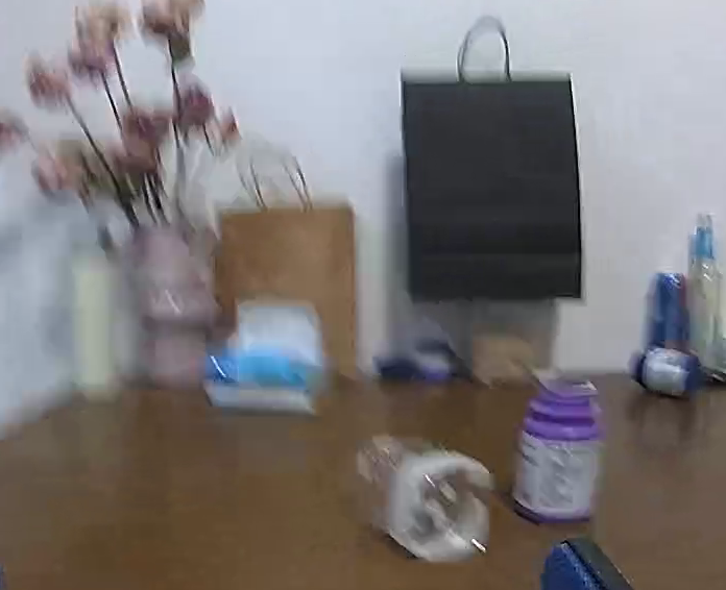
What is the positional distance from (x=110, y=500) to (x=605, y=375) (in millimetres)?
799

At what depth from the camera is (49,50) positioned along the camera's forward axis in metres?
0.966

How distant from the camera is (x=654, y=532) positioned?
420 mm

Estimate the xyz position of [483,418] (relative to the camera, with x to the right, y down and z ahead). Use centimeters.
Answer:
(14.6, 14.4, 75.2)

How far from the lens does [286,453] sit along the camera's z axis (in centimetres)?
60.4

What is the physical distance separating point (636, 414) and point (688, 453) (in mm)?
158

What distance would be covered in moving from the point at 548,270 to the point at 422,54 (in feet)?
1.299

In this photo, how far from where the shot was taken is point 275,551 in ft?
1.308

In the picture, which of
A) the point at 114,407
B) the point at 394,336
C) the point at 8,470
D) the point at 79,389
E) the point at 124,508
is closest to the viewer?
the point at 124,508

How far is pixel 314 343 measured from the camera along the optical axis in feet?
2.680

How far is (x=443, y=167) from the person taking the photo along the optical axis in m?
0.888

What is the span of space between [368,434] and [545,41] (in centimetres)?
71.7

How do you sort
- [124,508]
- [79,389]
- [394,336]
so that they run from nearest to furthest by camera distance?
1. [124,508]
2. [79,389]
3. [394,336]

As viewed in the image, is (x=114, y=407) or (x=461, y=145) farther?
(x=461, y=145)

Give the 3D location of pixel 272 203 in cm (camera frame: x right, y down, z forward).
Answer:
(-13.9, -14.4, 99.5)

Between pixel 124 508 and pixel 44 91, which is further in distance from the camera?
pixel 44 91

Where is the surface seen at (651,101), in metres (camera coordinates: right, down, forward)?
(0.504, -0.337, 0.999)

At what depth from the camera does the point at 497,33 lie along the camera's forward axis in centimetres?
98.4

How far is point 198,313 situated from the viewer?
0.911 metres

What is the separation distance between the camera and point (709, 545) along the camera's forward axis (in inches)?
15.34

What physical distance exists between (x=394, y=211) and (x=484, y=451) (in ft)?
1.586

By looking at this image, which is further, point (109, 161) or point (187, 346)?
point (187, 346)

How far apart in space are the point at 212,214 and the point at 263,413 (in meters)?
0.382
